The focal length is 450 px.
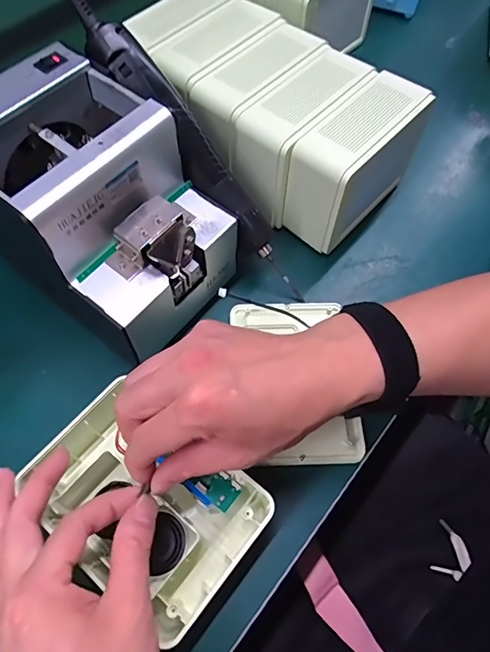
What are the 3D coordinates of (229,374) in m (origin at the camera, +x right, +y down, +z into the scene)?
(-0.008, 0.025, 0.239)

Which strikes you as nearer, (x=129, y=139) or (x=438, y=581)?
(x=129, y=139)

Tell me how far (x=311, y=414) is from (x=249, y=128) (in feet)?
0.797

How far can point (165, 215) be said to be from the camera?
320 mm

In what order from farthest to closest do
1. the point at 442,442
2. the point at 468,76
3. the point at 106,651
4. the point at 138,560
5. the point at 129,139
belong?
the point at 468,76 > the point at 442,442 > the point at 129,139 > the point at 138,560 > the point at 106,651

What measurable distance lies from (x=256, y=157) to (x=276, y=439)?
24.5 cm

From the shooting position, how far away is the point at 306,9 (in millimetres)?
455

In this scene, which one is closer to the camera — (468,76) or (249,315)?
(249,315)

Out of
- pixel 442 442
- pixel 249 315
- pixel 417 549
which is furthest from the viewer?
pixel 442 442

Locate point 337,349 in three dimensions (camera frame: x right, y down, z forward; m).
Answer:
(0.053, 0.013, 0.260)

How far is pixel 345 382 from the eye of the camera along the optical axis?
0.252 m

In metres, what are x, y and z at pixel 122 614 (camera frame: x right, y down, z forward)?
(-0.059, 0.141, 0.221)

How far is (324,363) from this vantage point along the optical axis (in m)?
0.254

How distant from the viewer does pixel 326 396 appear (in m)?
0.249

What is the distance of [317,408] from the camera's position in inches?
9.84

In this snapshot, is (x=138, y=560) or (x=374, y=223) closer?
(x=138, y=560)

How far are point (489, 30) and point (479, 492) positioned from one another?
587 mm

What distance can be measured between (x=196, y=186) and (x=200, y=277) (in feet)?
0.243

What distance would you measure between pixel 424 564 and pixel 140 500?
0.300 m

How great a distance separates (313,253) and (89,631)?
0.333 m

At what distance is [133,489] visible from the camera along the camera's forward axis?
0.909 ft

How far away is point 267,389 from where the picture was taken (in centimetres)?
24.1

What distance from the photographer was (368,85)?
399 mm
